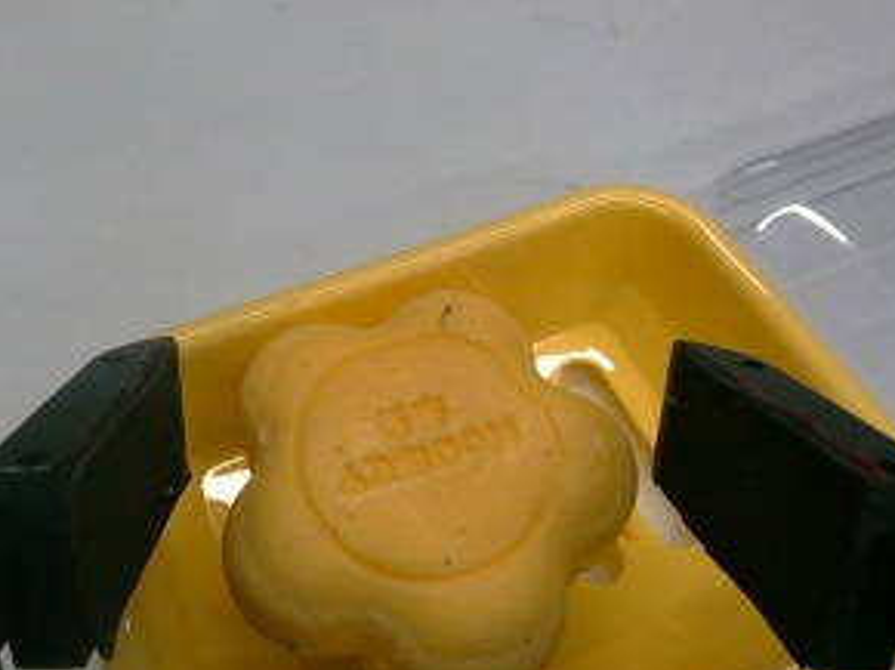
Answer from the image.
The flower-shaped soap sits 94 millimetres from the camera.
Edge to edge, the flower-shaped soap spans 58 millimetres.
